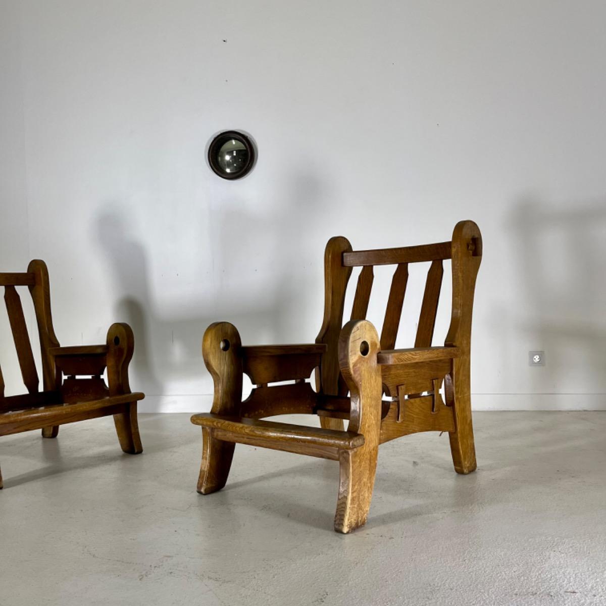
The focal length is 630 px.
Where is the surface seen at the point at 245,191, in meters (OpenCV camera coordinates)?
(-0.35, -0.68, 3.85)

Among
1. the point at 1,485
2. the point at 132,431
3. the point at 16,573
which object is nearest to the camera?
the point at 16,573

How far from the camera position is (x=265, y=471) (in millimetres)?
2455

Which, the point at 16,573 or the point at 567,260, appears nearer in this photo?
the point at 16,573

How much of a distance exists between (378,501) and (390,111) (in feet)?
8.08

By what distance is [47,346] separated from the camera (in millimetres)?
3002

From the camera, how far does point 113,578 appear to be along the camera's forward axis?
4.87 feet

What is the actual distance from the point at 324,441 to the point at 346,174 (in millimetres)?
2315

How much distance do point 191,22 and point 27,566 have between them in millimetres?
3309

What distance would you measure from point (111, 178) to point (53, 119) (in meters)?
0.54

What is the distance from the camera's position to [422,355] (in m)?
2.02

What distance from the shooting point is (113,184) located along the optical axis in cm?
394

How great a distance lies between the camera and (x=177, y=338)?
3912mm

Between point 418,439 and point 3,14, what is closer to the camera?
point 418,439

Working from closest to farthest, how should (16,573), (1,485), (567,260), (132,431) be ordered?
(16,573) → (1,485) → (132,431) → (567,260)

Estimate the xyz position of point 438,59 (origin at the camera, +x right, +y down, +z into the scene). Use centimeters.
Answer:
(80, -143, 368)

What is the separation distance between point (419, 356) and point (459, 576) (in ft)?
2.38

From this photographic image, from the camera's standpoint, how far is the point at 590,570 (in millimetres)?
1457

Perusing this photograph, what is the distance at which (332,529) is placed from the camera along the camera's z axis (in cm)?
178

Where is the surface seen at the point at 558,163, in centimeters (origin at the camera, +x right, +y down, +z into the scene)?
(146, -80, 359)

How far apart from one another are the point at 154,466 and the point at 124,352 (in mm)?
525

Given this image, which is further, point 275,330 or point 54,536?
point 275,330

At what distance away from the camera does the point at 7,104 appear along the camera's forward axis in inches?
157
